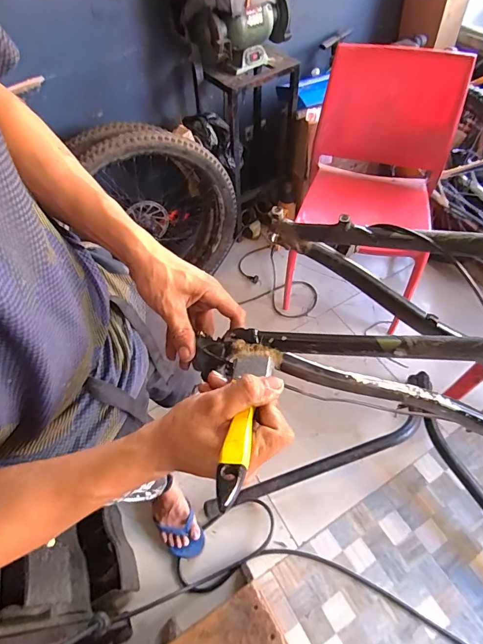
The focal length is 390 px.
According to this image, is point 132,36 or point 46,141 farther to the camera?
point 132,36

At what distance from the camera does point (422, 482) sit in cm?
121.5

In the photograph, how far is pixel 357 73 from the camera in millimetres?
1179

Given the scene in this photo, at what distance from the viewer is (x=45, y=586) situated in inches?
26.63

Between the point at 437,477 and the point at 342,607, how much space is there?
0.454 m

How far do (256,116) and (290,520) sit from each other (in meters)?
1.561

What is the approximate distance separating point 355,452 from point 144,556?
67.1 cm

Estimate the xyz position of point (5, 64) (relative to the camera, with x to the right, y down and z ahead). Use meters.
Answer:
(-0.197, -0.216, 0.310)

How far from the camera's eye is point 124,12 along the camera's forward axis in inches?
44.58

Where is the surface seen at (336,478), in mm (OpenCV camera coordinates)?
(292, 478, 1249)

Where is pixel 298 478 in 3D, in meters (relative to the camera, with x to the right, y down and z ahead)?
(0.164, 0.454, 1.178)

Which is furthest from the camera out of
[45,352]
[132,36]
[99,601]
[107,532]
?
[132,36]

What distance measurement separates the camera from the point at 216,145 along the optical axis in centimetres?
139.6

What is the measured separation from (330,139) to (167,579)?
1.471m

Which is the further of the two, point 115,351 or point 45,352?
point 115,351

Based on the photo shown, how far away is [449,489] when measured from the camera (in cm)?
121.0

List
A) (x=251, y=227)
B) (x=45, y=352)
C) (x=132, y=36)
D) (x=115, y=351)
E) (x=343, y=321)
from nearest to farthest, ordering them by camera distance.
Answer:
(x=45, y=352) → (x=115, y=351) → (x=132, y=36) → (x=343, y=321) → (x=251, y=227)

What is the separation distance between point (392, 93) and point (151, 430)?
125.9 centimetres

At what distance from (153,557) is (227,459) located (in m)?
1.044

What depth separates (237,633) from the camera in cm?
74.0

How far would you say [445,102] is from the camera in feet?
3.653

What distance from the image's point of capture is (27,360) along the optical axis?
32.1 cm

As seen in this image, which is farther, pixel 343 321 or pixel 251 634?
pixel 343 321
